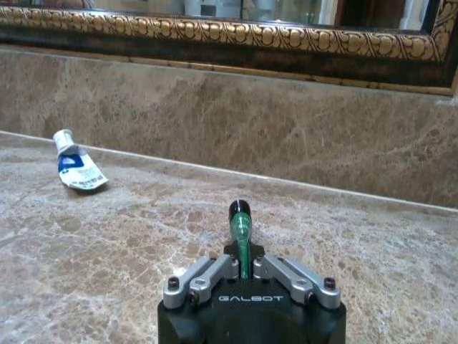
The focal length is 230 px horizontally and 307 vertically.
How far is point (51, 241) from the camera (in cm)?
23.9
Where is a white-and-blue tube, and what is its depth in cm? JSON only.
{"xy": [77, 165], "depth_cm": 37.3}
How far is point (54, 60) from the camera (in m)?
0.422
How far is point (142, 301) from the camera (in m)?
0.192
